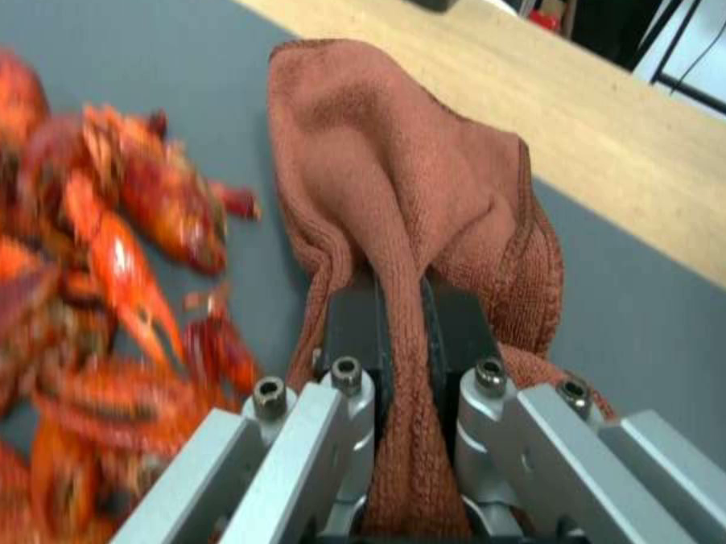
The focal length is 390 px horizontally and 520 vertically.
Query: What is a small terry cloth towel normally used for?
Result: Wiping and drying things
Query: How far into the scene is point column 498, row 420, counting from the camera? (in inches)
Result: 3.2 inches
Query: depth of point column 16, row 421
(in inches)
Result: 4.4 inches
Query: Judge whether point column 222, row 82 lies more than 4 inches away from the camera.
Result: Yes
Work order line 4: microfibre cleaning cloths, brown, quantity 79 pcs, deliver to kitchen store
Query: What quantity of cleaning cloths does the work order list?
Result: 79 pcs
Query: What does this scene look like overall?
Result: A two-jawed metal gripper is over a table with a grey surface and a light wood-coloured strip beyond it. A reddish-brown cloth is bunched up in the middle, and a pile of red crayfish pieces with claws lies on the left. Some dark and white items are partly visible in the background at the top right.
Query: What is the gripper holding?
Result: A reddish-brown cloth
Query: Along the viewing direction, how far away is the rust-red towel located at column 402, row 171? (in inches)
Result: 5.2 inches
